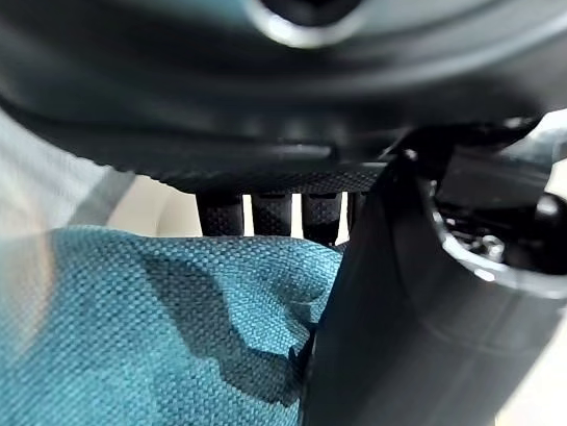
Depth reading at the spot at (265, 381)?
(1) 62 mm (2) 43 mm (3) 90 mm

(3) 90 mm

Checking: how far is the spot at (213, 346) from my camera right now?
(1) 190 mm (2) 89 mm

(2) 89 mm

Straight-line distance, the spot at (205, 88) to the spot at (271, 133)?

14 mm.

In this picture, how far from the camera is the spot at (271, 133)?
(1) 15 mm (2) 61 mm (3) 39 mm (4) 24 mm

(2) 61 mm

